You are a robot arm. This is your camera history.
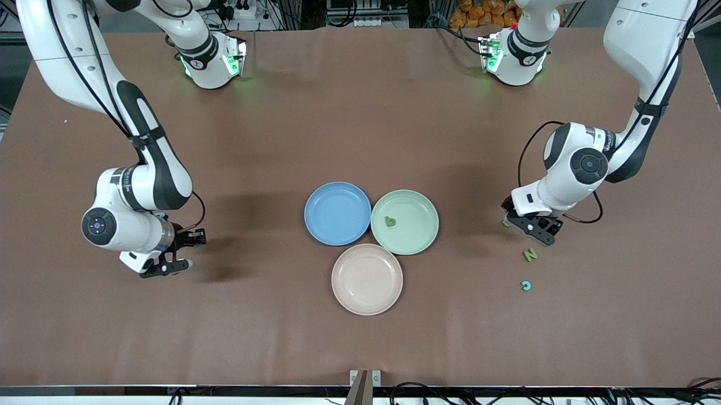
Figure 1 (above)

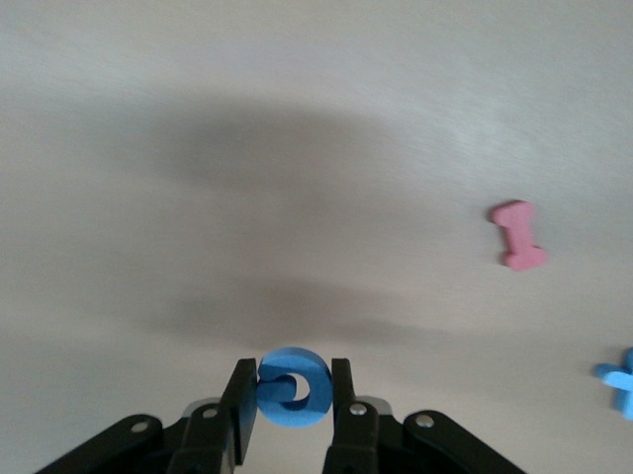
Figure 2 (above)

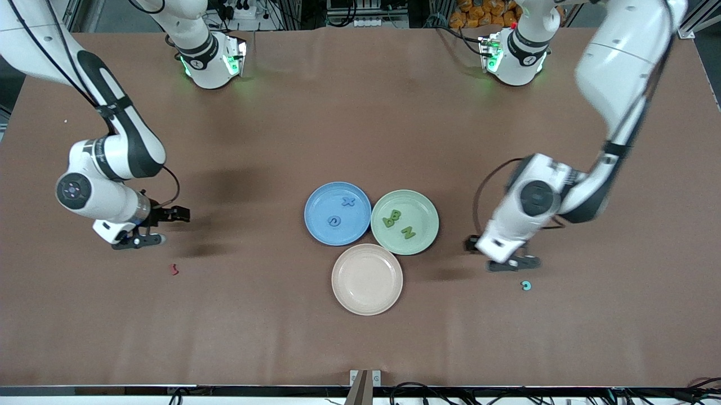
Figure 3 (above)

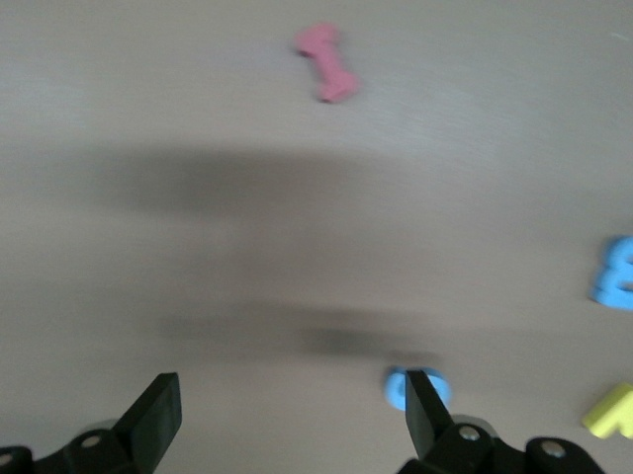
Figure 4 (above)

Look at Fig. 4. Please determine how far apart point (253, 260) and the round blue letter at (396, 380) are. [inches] 4.0
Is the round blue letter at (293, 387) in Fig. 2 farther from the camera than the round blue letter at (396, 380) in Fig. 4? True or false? false
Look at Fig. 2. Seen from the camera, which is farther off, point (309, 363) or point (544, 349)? point (544, 349)
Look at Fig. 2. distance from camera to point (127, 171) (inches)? 7.3
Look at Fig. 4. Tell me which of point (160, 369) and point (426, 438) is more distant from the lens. point (160, 369)
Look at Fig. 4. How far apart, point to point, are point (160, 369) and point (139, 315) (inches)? 1.3
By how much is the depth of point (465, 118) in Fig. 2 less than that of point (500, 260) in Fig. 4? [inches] 1.1
